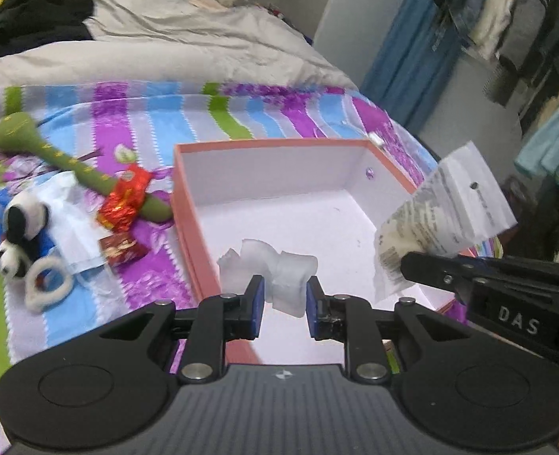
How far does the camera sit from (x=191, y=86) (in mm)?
595

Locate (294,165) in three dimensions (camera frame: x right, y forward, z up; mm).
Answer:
(23, 463, 98)

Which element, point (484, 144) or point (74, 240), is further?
point (484, 144)

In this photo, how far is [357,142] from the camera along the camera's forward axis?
488 millimetres

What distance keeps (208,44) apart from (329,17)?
1.29 meters

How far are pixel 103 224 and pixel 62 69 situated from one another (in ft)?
1.33

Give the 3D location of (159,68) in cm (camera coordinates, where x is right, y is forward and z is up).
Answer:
(-27.0, 55.1, 34.9)

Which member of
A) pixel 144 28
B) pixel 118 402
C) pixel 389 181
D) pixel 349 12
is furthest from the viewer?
pixel 349 12

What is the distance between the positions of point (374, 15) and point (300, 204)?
80.23 inches

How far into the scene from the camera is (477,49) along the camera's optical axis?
113.4cm

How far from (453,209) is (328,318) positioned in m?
0.11

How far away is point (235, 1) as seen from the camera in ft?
5.04

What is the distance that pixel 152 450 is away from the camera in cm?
3.6

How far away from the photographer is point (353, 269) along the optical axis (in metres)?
0.44

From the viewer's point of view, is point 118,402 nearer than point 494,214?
Yes

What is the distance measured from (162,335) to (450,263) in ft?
0.49

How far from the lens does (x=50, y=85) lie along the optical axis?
421 millimetres

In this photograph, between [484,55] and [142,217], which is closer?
[142,217]

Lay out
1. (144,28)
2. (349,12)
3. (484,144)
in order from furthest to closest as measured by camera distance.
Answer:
(484,144)
(349,12)
(144,28)

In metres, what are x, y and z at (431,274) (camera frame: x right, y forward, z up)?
(0.090, 0.159, -0.029)

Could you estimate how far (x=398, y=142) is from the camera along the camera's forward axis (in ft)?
2.44

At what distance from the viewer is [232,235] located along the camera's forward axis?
0.42m

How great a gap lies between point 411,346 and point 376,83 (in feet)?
8.51
